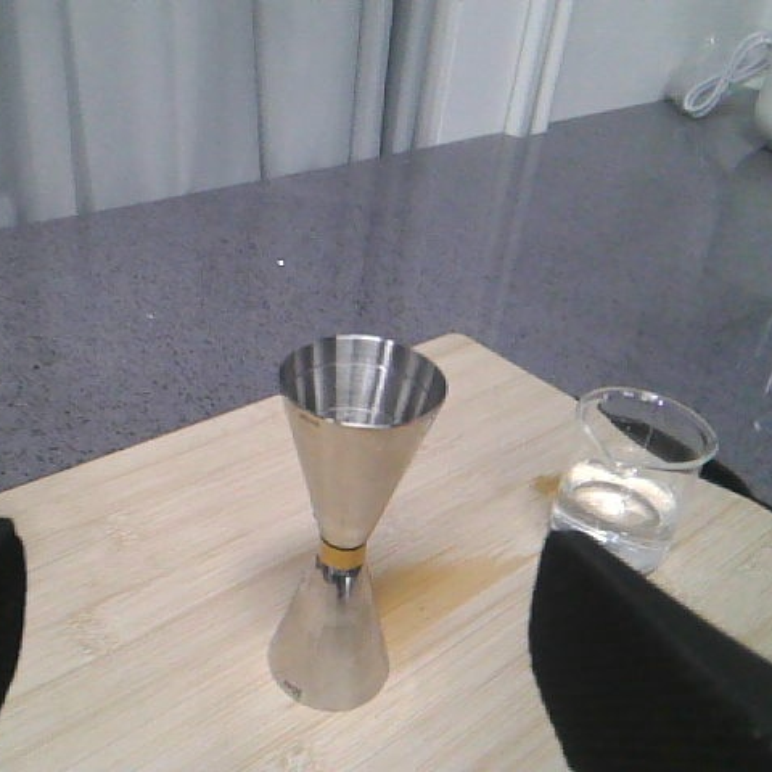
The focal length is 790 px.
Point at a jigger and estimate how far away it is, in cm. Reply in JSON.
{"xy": [365, 398], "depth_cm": 23.5}
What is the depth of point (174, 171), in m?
0.71
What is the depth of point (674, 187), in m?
0.80
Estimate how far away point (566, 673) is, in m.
0.10
